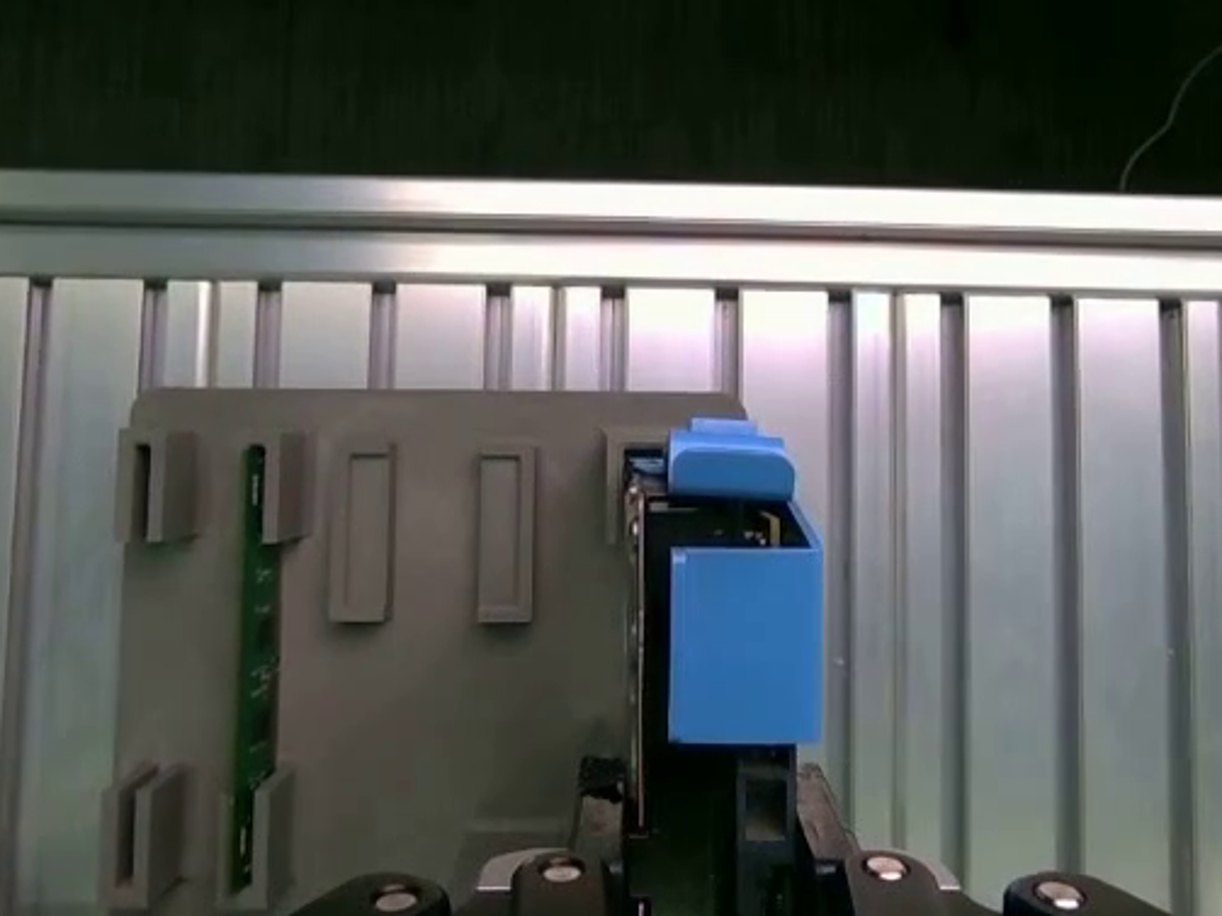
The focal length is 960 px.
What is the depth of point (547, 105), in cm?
114.8
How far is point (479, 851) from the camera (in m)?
0.311
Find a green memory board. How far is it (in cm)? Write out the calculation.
Position in the image: (256, 557)
Opposite edges: (249, 883), (265, 463)
Span in pixels = √((265 − 249)² + (883 − 463)²) = 420 px
True span ≈ 12.9 cm
Depth = focal length × true span / span in pixels = 960 × 12.9 / 420 = 29.5 cm
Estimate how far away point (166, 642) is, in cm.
31.2
